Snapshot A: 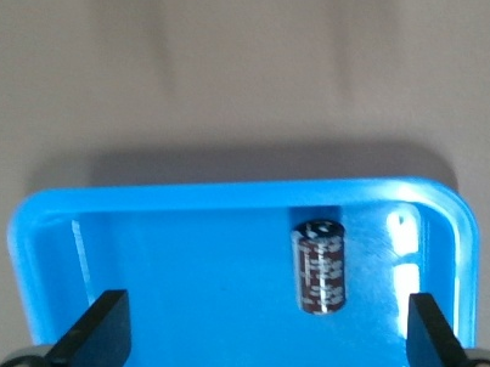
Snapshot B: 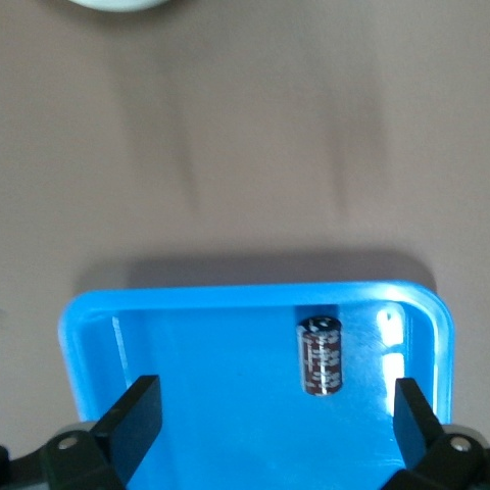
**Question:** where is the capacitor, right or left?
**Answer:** Right.

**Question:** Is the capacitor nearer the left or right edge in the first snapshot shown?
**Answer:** Right.

